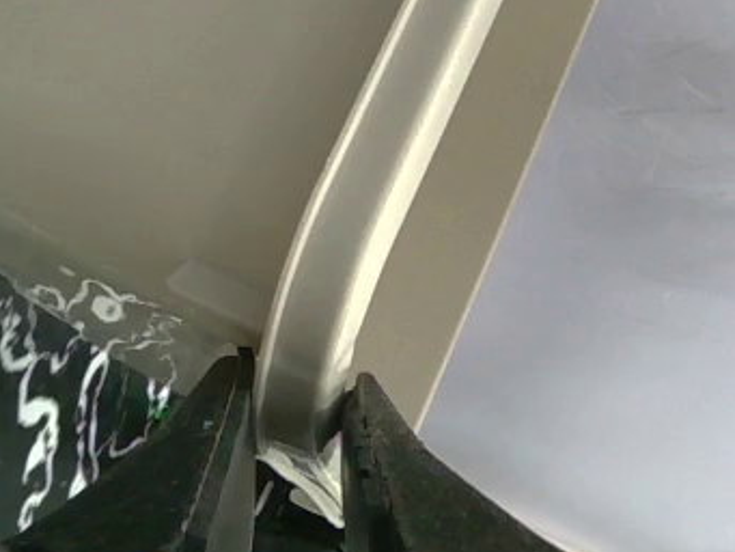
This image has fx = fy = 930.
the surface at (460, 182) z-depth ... 13.2 inches
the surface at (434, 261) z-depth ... 12.9 inches
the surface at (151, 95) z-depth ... 5.6 inches
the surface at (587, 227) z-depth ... 28.2 inches
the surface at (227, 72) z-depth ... 5.5 inches
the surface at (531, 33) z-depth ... 13.6 inches
